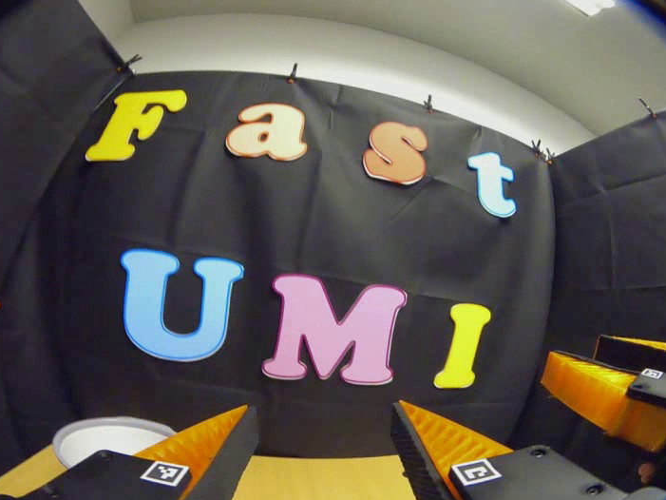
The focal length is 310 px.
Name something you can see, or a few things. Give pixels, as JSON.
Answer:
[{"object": "white round garbage bin", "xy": [108, 436]}]

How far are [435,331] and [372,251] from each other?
26.6 cm

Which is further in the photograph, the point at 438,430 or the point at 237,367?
the point at 237,367

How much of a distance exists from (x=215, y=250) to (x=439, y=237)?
517 millimetres

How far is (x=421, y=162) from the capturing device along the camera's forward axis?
0.740 metres

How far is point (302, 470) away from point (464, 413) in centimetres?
46.6

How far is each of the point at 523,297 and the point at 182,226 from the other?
0.908 meters

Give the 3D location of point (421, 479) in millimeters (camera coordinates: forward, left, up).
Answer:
(68, -30, -83)

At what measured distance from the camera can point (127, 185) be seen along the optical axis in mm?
580

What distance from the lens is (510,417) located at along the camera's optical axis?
696 mm

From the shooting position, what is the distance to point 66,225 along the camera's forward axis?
0.528 meters

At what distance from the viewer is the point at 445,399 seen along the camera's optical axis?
2.167 feet

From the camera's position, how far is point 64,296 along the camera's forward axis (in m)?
0.507

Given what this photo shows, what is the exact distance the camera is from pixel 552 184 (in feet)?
2.837

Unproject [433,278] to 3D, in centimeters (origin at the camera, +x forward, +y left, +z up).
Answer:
(69.2, -24.0, -7.2)

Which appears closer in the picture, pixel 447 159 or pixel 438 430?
pixel 438 430

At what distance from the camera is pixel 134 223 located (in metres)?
0.572
